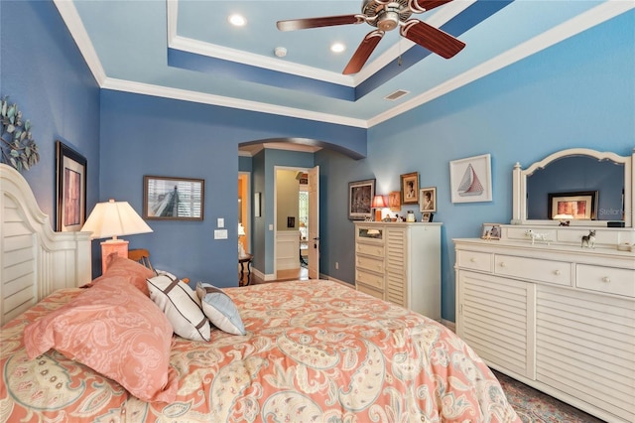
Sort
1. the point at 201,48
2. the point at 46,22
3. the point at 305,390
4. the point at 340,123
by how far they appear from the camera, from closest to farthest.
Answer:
the point at 305,390
the point at 46,22
the point at 201,48
the point at 340,123

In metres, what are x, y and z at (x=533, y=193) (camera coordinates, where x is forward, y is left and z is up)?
(2.65, -1.93, 0.16)

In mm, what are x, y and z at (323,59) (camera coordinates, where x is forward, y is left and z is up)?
(3334, -72, 1710)

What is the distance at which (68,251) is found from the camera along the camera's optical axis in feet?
6.20

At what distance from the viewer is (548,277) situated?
84.0 inches

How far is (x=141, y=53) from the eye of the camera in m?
2.75

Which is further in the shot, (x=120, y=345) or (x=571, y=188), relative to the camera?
(x=571, y=188)

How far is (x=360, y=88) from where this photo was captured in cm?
377

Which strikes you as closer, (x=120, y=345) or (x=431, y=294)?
(x=120, y=345)

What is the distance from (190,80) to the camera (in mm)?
3275

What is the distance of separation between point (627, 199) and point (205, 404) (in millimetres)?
2876

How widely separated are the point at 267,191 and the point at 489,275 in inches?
179

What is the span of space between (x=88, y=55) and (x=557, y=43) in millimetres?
4051

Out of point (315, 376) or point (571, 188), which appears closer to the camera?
point (315, 376)

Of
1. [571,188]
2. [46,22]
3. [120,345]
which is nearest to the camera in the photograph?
[120,345]

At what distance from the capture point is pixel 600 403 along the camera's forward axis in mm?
1861

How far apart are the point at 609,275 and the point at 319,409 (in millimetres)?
1950

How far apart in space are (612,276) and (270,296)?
86.6 inches

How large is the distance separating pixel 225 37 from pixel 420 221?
120 inches

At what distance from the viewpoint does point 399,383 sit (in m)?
1.35

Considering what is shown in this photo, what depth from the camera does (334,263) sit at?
5.87m

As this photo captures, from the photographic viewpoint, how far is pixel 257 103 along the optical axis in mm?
3969

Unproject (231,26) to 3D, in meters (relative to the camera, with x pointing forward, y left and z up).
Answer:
(2.77, 0.80, 1.72)
